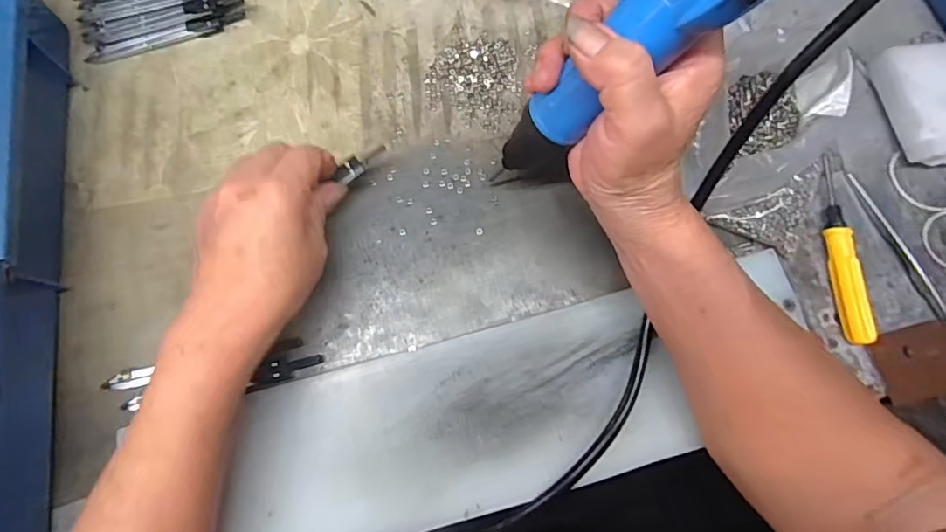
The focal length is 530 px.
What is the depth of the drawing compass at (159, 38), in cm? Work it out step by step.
Edge pixels: (86, 56), (247, 14)
Actual size parallel to the image plane ≈ 12.2 cm
Size in pixels = √((247 - 86)² + (56 - 14)²) = 166 px
Distance from the camera = focal length · actual size / size in pixels = 530 · 12.2 / 166 = 39.0 cm
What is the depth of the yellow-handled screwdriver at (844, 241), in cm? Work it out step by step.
Edge pixels: (823, 160), (871, 346)
Actual size parallel to the image plane ≈ 12.0 cm
Size in pixels = √((871 - 823)² + (346 - 160)²) = 192 px
Distance from the camera = focal length · actual size / size in pixels = 530 · 12.0 / 192 = 33.1 cm
